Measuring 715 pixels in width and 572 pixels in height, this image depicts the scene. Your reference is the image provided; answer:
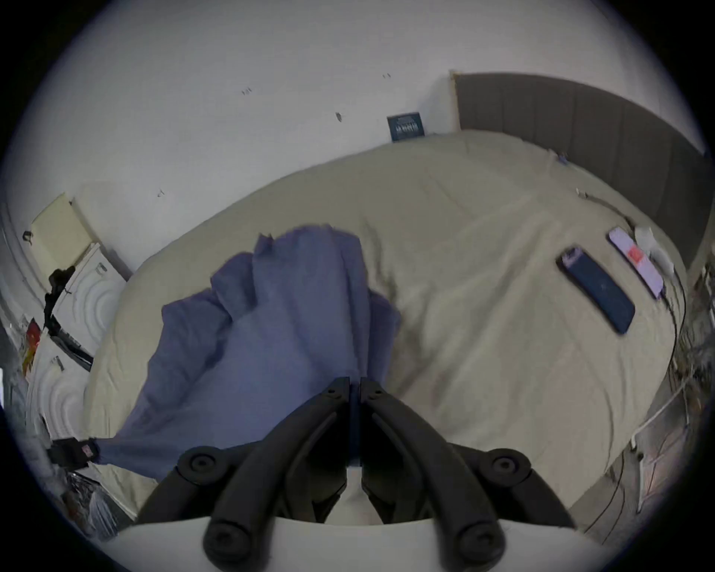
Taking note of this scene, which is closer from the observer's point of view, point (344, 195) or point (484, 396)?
point (484, 396)

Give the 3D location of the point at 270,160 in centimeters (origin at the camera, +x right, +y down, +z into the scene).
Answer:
(-39.8, -58.0, 80.9)

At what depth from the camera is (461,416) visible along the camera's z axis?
0.145 meters

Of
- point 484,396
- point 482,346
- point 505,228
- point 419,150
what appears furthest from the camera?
point 419,150

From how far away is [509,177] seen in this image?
353 mm

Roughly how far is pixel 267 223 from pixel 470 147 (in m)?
0.663

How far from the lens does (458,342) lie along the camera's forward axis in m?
0.190

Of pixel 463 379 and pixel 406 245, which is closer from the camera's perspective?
pixel 463 379

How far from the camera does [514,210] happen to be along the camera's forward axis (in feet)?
0.942

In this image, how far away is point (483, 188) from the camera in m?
0.349

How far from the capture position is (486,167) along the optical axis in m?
0.406

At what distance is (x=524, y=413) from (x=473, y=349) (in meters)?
0.083

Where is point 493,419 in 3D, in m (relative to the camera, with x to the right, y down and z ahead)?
(0.117, 0.114, 0.133)

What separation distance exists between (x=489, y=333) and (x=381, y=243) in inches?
7.72

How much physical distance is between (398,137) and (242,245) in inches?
35.14

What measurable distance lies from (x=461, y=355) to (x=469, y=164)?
492 mm

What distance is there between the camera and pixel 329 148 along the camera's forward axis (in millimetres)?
843

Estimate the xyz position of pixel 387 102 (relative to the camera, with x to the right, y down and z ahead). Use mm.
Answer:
(140, -857, 733)

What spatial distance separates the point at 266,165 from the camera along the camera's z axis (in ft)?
2.686

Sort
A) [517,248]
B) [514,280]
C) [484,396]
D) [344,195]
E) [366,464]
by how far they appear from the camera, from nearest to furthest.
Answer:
[366,464] → [484,396] → [514,280] → [517,248] → [344,195]

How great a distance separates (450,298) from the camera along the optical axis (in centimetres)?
22.4

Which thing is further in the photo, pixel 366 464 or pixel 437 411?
pixel 437 411

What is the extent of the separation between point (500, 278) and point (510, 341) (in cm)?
8.4
